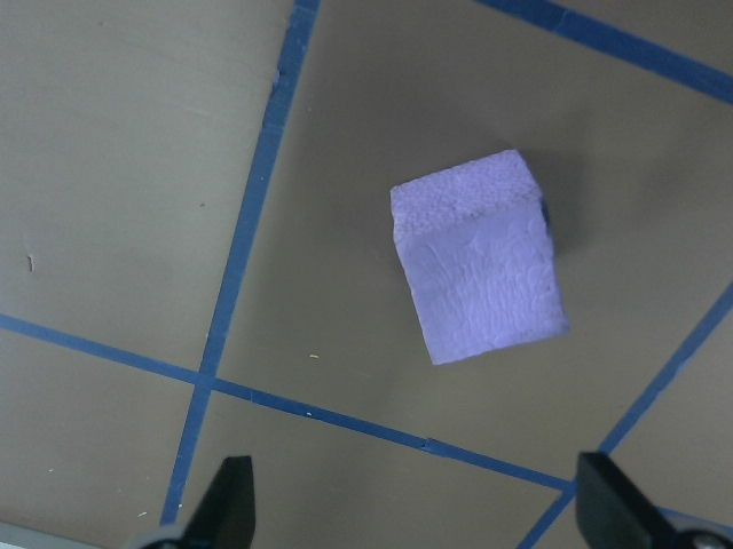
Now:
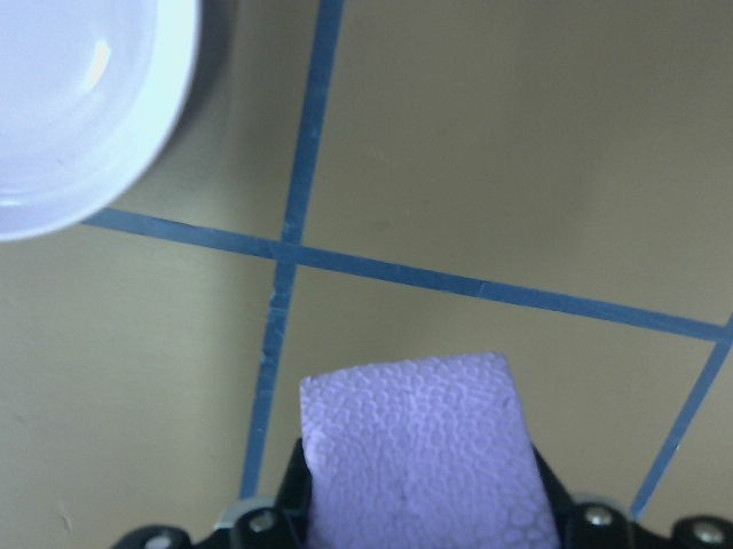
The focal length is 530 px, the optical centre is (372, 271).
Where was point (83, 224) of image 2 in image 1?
out of view
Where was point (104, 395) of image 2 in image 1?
[84, 98]
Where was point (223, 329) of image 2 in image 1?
[234, 27]
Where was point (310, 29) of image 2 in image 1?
out of view
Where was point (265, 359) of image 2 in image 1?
[278, 80]
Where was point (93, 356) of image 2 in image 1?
[74, 40]
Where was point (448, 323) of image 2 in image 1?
[511, 64]
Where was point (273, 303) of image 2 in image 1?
[298, 0]
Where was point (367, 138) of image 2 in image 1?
out of view
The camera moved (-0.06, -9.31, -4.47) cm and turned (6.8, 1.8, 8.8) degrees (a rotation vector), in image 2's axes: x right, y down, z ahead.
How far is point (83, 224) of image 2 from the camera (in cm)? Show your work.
Match in image 1: out of view, so can't triangulate
Depth by eye ≈ 24.4 cm
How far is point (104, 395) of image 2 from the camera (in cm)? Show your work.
Match in image 1: (84, 98)
Lens distortion: small
Without the rotation = (84, 98) rotated by (-6.8, -1.8, -8.8) degrees = (52, 209)
Disparity in y = 209 − 395 = -186 px
Pixels from centre = 209 − 271 = -62 px
Depth = (focal length × move down − pixels from centre × move ahead) ÷ disparity = (530 × (-9.31) − (-62) × (-4.47)) ÷ (-186) = (-4934.3 − 277.14) ÷ (-186) = -5211.44 ÷ (-186) = 28.0 cm
